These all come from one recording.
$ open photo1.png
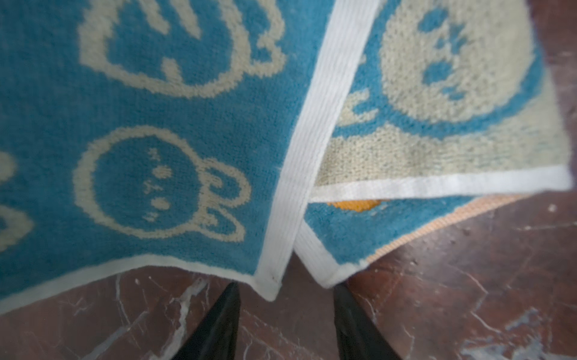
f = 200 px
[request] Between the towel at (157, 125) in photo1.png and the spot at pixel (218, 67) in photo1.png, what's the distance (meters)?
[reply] Around 0.032 m.
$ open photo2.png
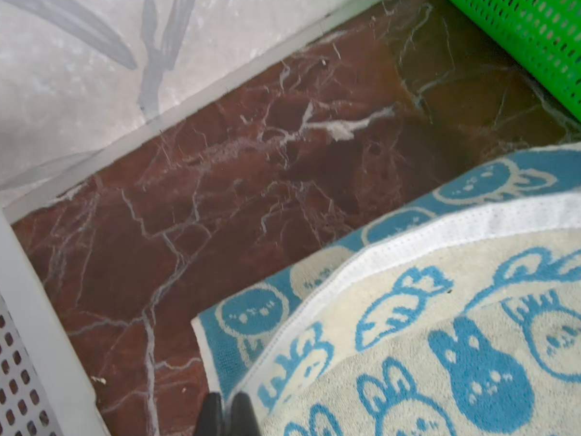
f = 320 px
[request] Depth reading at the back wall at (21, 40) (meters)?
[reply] Around 0.205 m.
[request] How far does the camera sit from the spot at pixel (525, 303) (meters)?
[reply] Around 0.267 m.
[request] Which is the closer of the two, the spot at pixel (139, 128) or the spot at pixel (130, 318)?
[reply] The spot at pixel (130, 318).
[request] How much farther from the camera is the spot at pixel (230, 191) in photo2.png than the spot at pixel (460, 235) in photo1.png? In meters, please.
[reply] 0.204 m.
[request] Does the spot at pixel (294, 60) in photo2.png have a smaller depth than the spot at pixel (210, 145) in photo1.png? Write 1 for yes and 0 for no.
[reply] 0
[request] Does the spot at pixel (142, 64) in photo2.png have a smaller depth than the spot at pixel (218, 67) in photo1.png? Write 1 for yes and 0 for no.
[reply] 0
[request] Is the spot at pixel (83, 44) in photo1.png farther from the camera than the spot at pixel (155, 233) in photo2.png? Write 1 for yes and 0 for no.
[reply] 0
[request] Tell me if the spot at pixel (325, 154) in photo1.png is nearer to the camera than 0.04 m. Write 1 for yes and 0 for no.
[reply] 0
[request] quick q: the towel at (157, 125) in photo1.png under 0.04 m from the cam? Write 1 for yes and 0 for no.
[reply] 0
